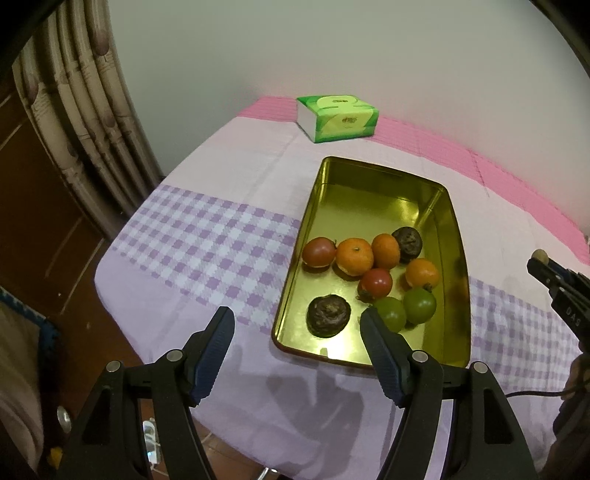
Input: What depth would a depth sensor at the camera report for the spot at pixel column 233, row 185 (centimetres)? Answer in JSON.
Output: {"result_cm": 30.9}
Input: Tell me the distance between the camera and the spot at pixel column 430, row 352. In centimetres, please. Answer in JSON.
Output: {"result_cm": 18.4}
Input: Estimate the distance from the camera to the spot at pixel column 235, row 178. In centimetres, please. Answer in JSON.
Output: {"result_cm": 31.6}
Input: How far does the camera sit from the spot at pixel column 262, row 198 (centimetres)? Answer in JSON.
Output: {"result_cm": 29.3}
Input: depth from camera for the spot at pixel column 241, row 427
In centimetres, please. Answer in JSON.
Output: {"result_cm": 15.0}
